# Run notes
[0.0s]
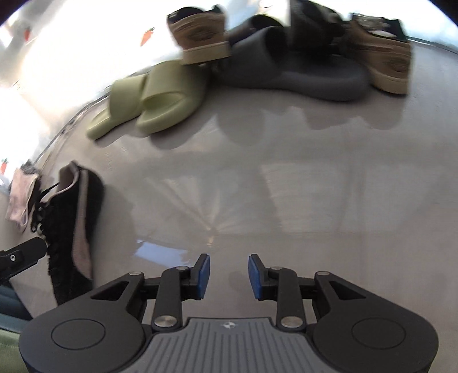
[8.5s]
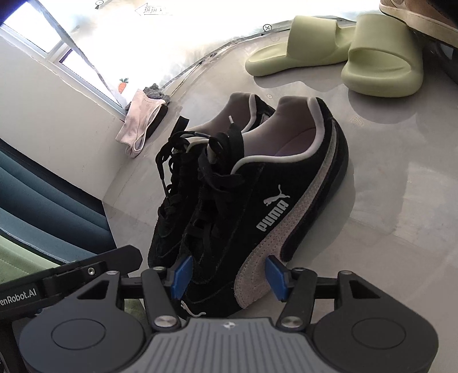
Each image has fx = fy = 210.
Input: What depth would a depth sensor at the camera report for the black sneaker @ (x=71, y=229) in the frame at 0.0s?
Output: 23.1 cm
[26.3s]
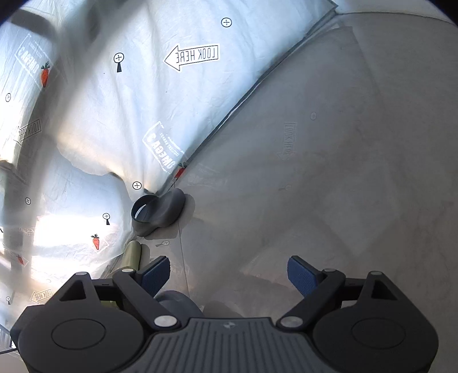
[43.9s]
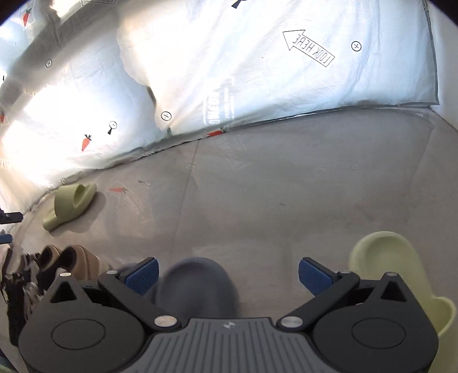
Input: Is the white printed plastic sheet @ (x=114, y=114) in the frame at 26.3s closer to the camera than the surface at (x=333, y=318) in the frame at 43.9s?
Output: No
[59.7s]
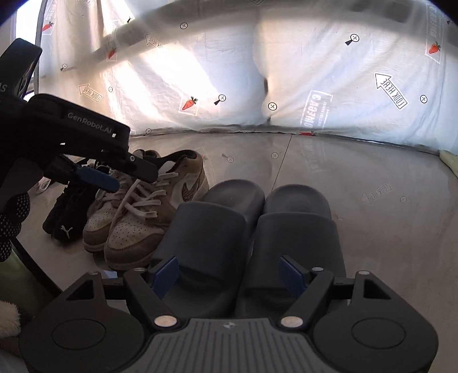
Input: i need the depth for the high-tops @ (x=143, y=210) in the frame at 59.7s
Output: 28.0 cm
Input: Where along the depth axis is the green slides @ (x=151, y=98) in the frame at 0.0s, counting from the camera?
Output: 31.4 cm
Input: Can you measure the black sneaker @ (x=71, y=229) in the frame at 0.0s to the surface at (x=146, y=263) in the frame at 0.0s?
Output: 12.6 cm
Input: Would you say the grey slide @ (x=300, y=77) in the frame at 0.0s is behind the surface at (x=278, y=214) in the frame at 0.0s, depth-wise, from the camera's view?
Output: Yes
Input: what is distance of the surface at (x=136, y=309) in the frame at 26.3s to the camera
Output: 6.1 cm
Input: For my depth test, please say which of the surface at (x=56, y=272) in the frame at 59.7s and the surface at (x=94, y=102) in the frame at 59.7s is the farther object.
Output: The surface at (x=94, y=102) in the frame at 59.7s
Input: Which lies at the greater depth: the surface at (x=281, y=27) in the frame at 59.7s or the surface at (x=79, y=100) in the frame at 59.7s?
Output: The surface at (x=79, y=100) in the frame at 59.7s
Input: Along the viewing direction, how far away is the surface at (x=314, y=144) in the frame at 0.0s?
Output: 22.2 cm
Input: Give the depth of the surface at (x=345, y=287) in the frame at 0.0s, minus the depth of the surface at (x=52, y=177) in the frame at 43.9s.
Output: -60.6 cm
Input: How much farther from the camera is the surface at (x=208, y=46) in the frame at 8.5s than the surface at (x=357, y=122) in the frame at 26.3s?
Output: 39.6 cm
